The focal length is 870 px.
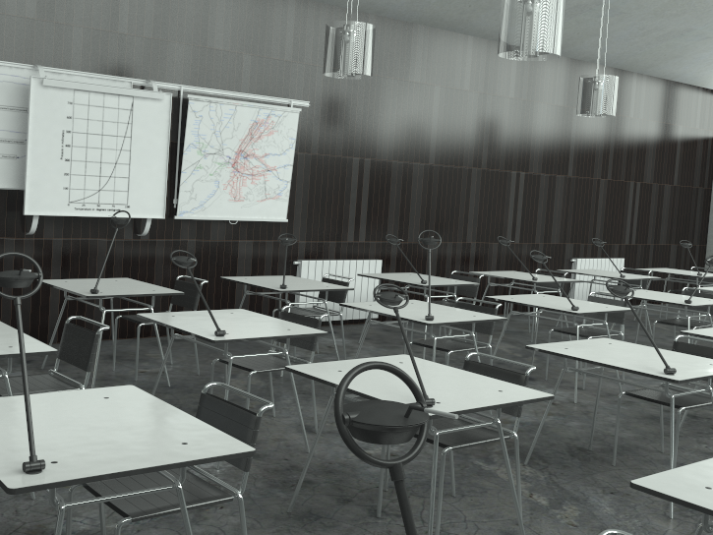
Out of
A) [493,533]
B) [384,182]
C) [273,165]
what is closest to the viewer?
[493,533]

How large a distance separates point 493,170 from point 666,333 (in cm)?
270

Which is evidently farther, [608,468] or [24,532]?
[608,468]

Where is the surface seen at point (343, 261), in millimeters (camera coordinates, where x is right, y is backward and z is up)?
(-132, -8960, 68)

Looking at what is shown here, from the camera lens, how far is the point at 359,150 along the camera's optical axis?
9.03 metres

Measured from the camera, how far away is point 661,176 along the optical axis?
41.0ft

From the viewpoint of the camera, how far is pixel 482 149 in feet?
33.3

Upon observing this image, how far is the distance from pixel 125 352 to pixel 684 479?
5.36m

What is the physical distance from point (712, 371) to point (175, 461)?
2.84 meters

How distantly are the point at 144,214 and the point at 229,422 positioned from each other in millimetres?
4679

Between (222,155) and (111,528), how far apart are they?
188 inches

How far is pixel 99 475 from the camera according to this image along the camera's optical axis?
89.6 inches

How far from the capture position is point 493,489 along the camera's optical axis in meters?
4.34

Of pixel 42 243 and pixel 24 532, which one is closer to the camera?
pixel 24 532

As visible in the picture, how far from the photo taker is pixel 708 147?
13214 millimetres

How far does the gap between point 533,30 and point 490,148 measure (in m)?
5.48

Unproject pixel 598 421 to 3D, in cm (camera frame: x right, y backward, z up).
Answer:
(159, -578, -101)

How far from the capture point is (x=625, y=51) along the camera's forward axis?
11.0m

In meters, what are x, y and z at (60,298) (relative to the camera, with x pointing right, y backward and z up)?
(-2.46, -7.25, -0.26)

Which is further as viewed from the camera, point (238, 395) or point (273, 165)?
point (273, 165)

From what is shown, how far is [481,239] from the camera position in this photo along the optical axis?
10319 millimetres

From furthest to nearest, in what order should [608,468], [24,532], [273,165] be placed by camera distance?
[273,165], [608,468], [24,532]

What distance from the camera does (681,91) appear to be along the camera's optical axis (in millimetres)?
12607
